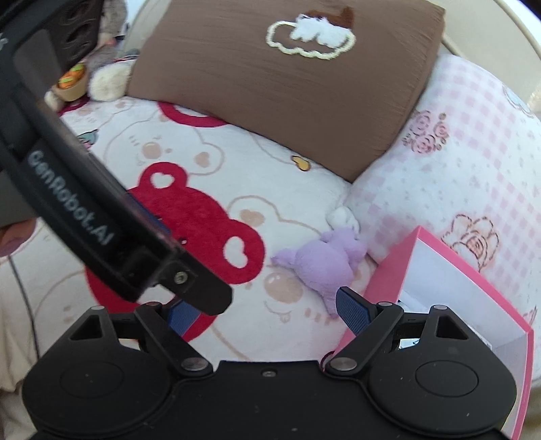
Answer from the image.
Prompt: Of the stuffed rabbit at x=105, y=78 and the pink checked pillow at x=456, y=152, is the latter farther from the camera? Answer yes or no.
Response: no

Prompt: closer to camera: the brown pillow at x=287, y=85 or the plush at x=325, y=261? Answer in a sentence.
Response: The plush is closest.

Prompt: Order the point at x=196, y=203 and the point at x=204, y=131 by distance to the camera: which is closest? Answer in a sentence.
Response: It's the point at x=196, y=203.

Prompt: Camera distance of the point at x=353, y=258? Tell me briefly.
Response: About 30.9 cm from the camera.

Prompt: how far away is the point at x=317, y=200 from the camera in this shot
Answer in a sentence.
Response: It's about 38.9 cm away.

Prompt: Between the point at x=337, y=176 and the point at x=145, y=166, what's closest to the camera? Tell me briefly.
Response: The point at x=145, y=166, by the look of it.

